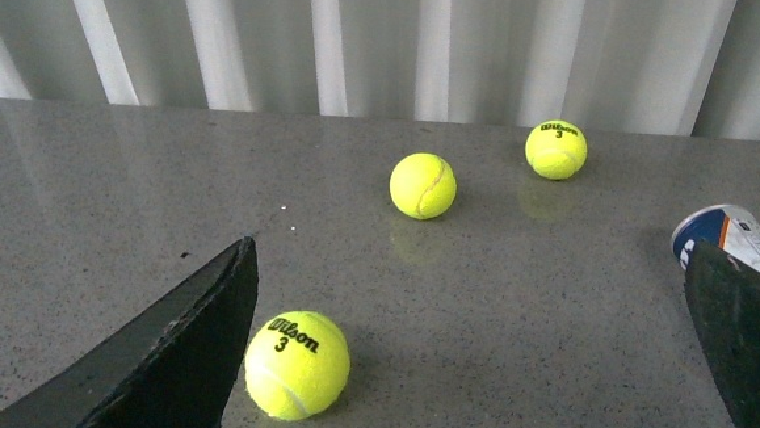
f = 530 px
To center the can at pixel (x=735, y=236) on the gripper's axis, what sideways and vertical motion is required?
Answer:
right 22.6 cm and down 17.8 cm
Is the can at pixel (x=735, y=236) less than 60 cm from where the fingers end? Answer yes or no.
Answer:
yes
